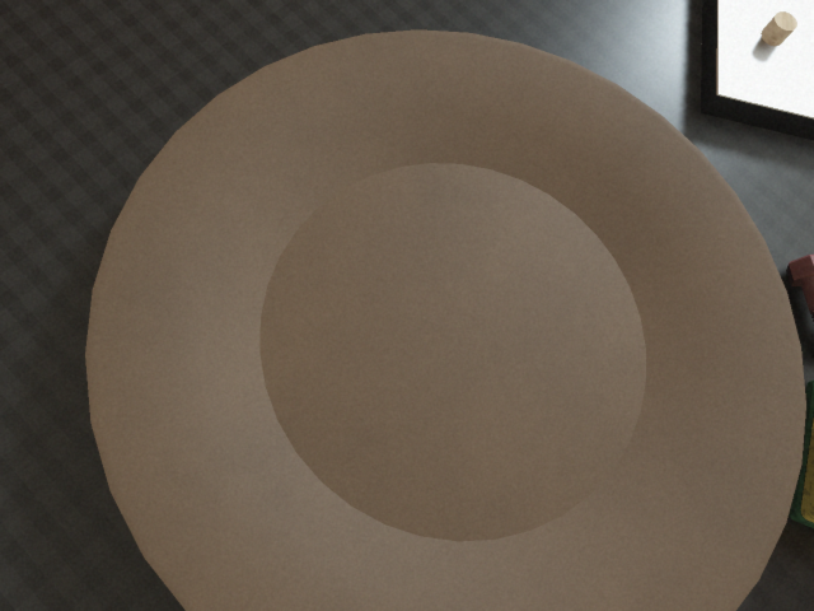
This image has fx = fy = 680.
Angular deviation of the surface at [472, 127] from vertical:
73°
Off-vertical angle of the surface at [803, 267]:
30°
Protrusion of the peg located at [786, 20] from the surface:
1.0 cm
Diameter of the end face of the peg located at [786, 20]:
1.1 cm
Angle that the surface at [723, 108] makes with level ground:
90°
